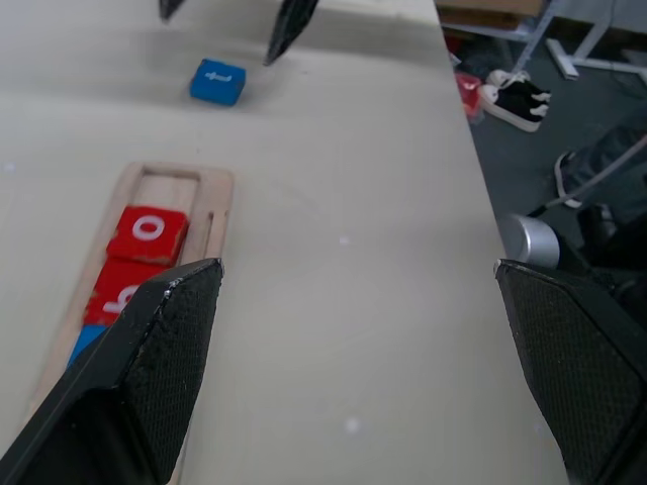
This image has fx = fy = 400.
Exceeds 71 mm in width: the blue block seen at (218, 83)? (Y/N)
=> N.
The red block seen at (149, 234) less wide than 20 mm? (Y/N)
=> N.
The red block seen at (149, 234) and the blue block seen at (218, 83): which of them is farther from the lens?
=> blue block
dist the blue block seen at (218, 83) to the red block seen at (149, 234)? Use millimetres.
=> 118
